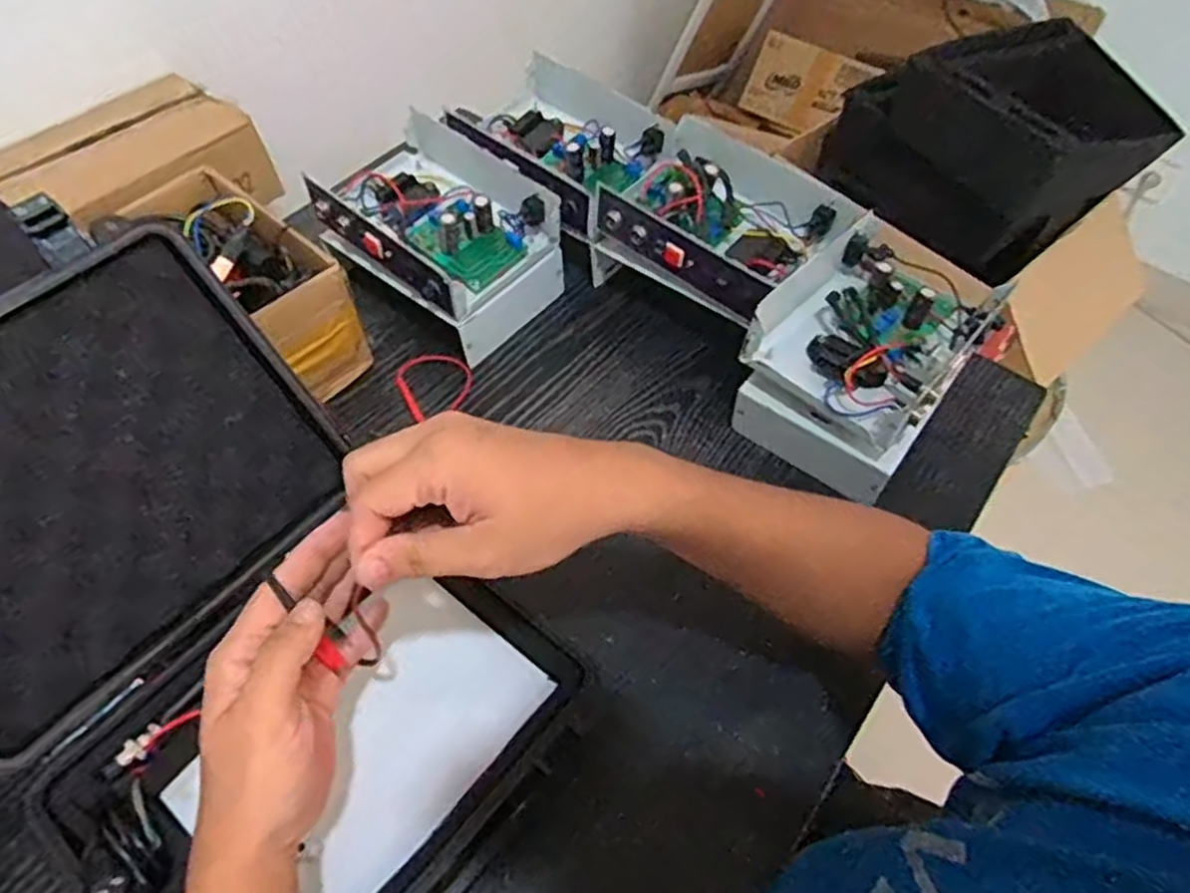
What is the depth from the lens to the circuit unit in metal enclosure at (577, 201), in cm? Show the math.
Edge pixels: (443, 112), (601, 284)
Physical size parallel to the image plane ≈ 25.3 cm
Apparent size = √((601 − 443)² + (284 − 112)²) = 234 px
Focal length ≈ 750 px
Depth = focal length × physical size / apparent size = 750 × 25.3 / 234 = 81.1 cm
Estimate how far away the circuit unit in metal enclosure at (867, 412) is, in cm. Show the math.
Edge pixels: (909, 238), (775, 456)
Physical size parallel to the image plane ≈ 23.1 cm
Apparent size = √((909 − 775)² + (456 − 238)²) = 256 px
Depth = focal length × physical size / apparent size = 750 × 23.1 / 256 = 67.7 cm
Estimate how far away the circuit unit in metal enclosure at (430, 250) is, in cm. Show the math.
Edge pixels: (303, 172), (508, 340)
Physical size parallel to the image plane ≈ 26.5 cm
Apparent size = √((508 − 303)² + (340 − 172)²) = 265 px
Depth = focal length × physical size / apparent size = 750 × 26.5 / 265 = 75.0 cm
